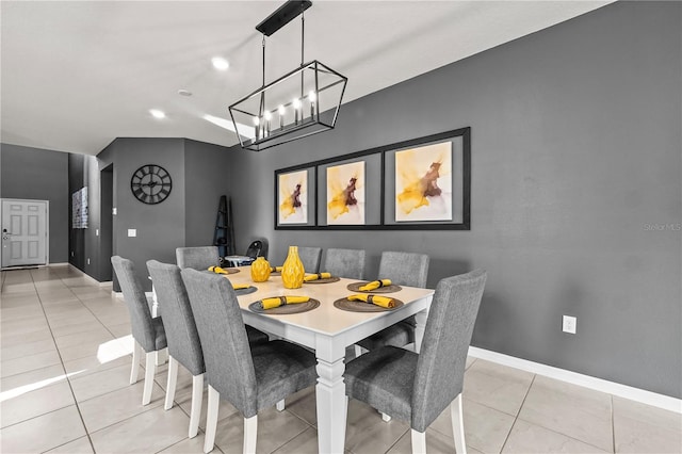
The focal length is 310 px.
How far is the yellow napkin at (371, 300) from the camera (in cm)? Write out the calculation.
Edge pixels: (348, 296), (395, 304)
True span ≈ 24.5 cm
Apparent span = sqrt((395 - 348)^2 + (304 - 296)^2) = 48 px
Distance from the camera = focal length * true span / apparent span = 310 * 24.5 / 48 = 158.2 cm
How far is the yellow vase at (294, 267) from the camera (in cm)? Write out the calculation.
Edge pixels: (293, 245), (292, 289)
True span ≈ 28.5 cm
Apparent span = sqrt((293 - 292)^2 + (289 - 245)^2) = 44 px
Distance from the camera = focal length * true span / apparent span = 310 * 28.5 / 44 = 200.8 cm
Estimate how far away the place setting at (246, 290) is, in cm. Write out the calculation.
Edge pixels: (233, 289), (257, 289)
True span ≈ 15.4 cm
Apparent span = 257 - 233 = 24 px
Distance from the camera = focal length * true span / apparent span = 310 * 15.4 / 24 = 198.9 cm
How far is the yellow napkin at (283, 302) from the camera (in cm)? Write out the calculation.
Edge pixels: (260, 305), (308, 297)
True span ≈ 25.3 cm
Apparent span = sqrt((308 - 260)^2 + (305 - 297)^2) = 49 px
Distance from the camera = focal length * true span / apparent span = 310 * 25.3 / 49 = 160.1 cm
